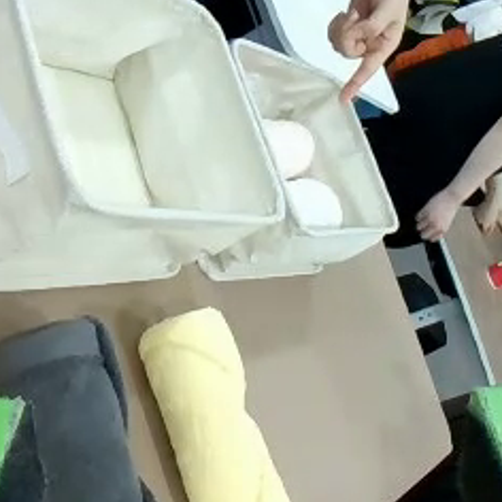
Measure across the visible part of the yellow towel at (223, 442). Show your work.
True size ≈ 7.0 cm
Opposite edges: (177, 460), (259, 430)
Size in pixels = sqrt((259 - 177)^2 + (460 - 430)^2) = 87 px
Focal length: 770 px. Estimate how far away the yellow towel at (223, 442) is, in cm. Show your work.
Distance from the camera = focal length * true size / size in pixels = 770 * 7.0 / 87 = 62.0 cm
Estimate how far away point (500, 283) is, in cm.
239.6
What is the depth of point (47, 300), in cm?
56.3
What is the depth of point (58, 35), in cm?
62.9
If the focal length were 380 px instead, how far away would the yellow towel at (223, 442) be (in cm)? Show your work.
Distance from the camera = focal length * true size / size in pixels = 380 * 7.0 / 87 = 30.6 cm
